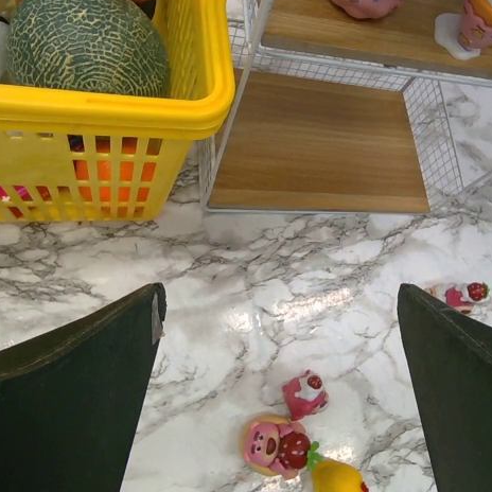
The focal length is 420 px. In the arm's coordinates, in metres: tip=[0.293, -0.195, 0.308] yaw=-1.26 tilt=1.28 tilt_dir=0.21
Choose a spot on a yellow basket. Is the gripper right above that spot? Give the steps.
Yellow basket: pixel (22, 168)
Where the gripper would land: (192, 367)
Gap right in the image ≈ -0.138 m
Gap up in the image ≈ 0.110 m
Image right, in the arm's axes = (cos(yaw), sin(yaw)) = (cos(-1.26), sin(-1.26)) = (0.306, -0.952)
Image up, in the arm's axes = (-sin(yaw), cos(yaw)) = (0.952, 0.306)
Move = gap right × image right + gap up × image up = -0.138 × (0.306, -0.952) + 0.110 × (0.952, 0.306) = (0.062, 0.165) m
New position = tip + move = (0.293, -0.195) + (0.062, 0.165) = (0.355, -0.030) m
Length of the move = √(0.062² + 0.165²) = 0.176 m
Lined up (within 0.02 m)? 0.176 ≥ 0.02, so no
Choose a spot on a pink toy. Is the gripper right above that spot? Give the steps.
Pink toy: pixel (305, 393)
Where the gripper would land: (192, 367)
Gap right in the image ≈ 0.097 m
Gap up in the image ≈ -0.025 m
Image right, in the arm's axes = (cos(yaw), sin(yaw)) = (cos(-1.26), sin(-1.26)) = (0.306, -0.952)
Image up, in the arm's axes = (-sin(yaw), cos(yaw)) = (0.952, 0.306)
Move = gap right × image right + gap up × image up = 0.097 × (0.306, -0.952) + (-0.025) × (0.952, 0.306) = (0.006, -0.100) m
New position = tip + move = (0.293, -0.195) + (0.006, -0.100) = (0.299, -0.295) m
Length of the move = √(0.006² + (-0.100)²) = 0.100 m
Lined up (within 0.02 m)? 0.100 ≥ 0.02, so no
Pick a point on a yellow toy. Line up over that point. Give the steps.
Yellow toy: pixel (333, 476)
Where the gripper would land: (192, 367)
Gap right in the image ≈ 0.130 m
Gap up in the image ≈ -0.095 m
Image right, in the arm's axes = (cos(yaw), sin(yaw)) = (cos(-1.26), sin(-1.26)) = (0.306, -0.952)
Image up, in the arm's axes = (-sin(yaw), cos(yaw)) = (0.952, 0.306)
Move = gap right × image right + gap up × image up = 0.130 × (0.306, -0.952) + (-0.095) × (0.952, 0.306) = (-0.051, -0.153) m
New position = tip + move = (0.293, -0.195) + (-0.051, -0.153) = (0.242, -0.348) m
Length of the move = √((-0.051)² + (-0.153)²) = 0.161 m
Lined up already (within 0.02 m)? 0.161 ≥ 0.02, so no
